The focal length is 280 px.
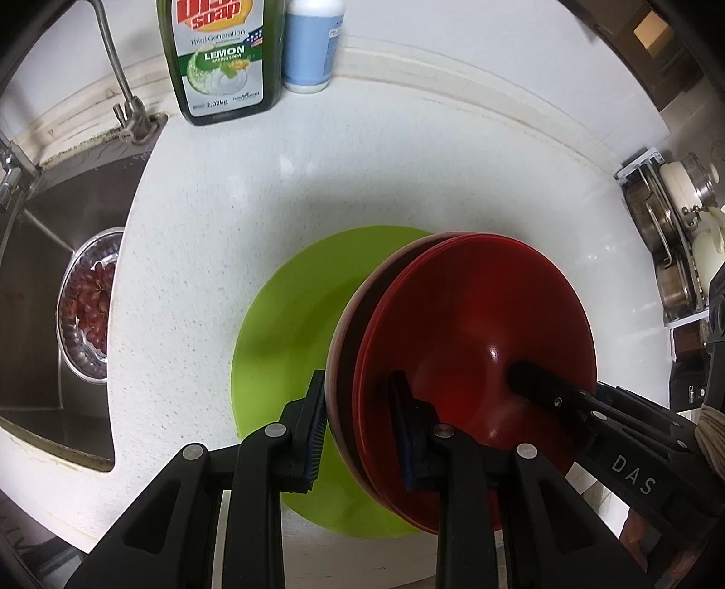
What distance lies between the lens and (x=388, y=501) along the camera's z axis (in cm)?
7.8

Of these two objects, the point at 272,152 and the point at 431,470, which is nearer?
the point at 431,470

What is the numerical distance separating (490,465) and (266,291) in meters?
0.146

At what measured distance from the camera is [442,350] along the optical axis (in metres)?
0.143

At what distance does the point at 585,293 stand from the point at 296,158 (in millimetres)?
361

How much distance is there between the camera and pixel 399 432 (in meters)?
0.083

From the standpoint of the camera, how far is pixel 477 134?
29.2 centimetres

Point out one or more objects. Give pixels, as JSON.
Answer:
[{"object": "sink", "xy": [50, 272]}, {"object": "pot rack", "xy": [675, 236]}]

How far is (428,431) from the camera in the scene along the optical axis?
78 millimetres

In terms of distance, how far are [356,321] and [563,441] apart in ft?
0.384

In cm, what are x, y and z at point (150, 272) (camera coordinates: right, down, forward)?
(-16.4, -2.8, 17.3)

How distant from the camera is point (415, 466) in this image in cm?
6.7

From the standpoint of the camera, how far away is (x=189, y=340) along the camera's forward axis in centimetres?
16.9

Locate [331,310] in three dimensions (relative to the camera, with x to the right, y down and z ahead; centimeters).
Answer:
(-1.8, 0.2, 17.8)

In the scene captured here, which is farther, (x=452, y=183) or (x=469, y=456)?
(x=452, y=183)

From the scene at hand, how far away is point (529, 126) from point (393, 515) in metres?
0.563

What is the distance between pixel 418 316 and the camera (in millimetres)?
131

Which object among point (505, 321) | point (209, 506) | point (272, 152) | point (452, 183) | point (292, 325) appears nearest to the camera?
point (209, 506)
